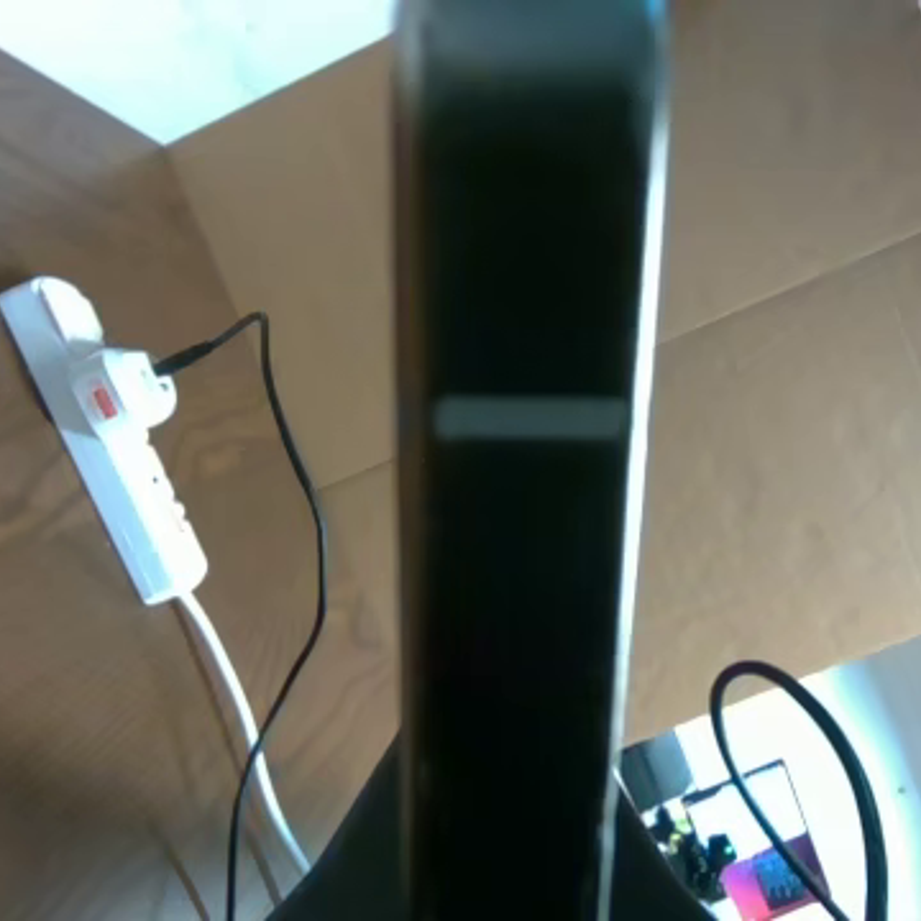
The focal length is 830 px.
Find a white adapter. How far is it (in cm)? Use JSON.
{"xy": [108, 395], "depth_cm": 47.4}
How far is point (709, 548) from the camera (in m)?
0.905
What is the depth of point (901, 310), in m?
0.858
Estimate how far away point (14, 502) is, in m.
0.425
